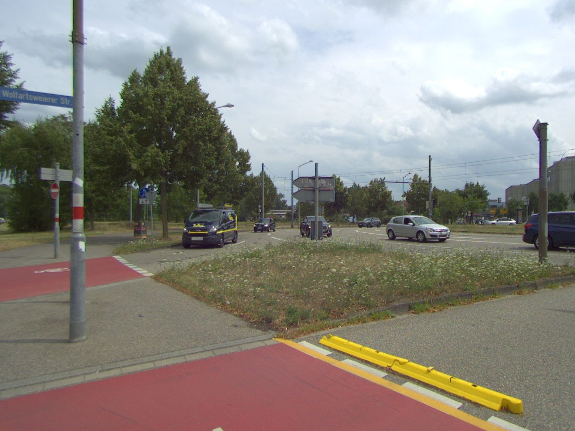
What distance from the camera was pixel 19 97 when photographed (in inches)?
247

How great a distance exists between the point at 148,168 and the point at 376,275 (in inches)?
714

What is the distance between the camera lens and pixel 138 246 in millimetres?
17611

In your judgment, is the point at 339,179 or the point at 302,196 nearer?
the point at 302,196

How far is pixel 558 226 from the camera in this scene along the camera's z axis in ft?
48.4

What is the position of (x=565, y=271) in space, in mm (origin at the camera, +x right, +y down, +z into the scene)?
(6378, 1229, 8242)

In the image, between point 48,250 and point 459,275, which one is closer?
point 459,275

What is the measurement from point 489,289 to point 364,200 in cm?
6821

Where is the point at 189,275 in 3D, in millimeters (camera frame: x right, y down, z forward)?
(-2184, 1295, 8361)

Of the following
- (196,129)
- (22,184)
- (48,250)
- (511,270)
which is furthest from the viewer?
(22,184)

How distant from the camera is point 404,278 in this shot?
6978 millimetres

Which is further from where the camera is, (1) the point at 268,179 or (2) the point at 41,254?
(1) the point at 268,179

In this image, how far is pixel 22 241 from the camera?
19.8 metres

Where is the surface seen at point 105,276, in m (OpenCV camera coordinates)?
(-4.33, 1.40, 9.06)

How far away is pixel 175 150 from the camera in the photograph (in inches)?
910

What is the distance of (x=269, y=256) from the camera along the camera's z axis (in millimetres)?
10988

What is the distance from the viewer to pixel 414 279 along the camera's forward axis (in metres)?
6.53

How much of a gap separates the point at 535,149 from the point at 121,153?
66.2 ft

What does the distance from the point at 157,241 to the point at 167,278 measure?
11.9 meters

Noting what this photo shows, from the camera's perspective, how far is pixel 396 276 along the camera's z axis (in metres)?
6.99

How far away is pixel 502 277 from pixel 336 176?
205 ft

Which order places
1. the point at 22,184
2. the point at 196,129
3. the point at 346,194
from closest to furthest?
the point at 196,129 < the point at 22,184 < the point at 346,194

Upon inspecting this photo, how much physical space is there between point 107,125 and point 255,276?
1756 centimetres
